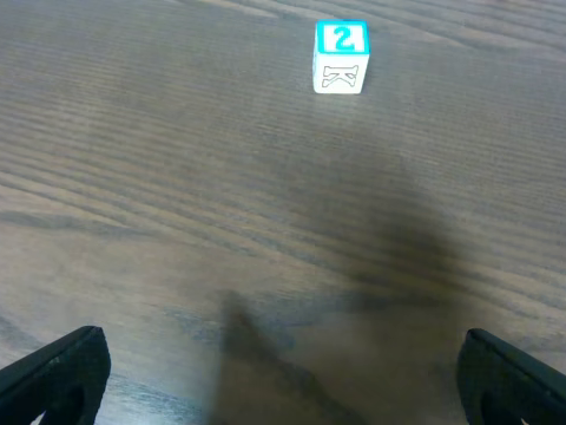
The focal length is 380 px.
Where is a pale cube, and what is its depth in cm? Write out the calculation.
Position in the image: (341, 37)
Opposite edges: (314, 55), (368, 58)
Span in the image = sqrt((368 - 314)^2 + (58 - 55)^2) = 54 px
True span: about 3.0 cm
Distance from the camera = focal length * true span / span in the image = 380 * 3.0 / 54 = 21.1 cm
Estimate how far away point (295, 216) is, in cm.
19.8
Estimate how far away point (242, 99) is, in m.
0.235
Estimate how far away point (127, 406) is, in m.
0.158
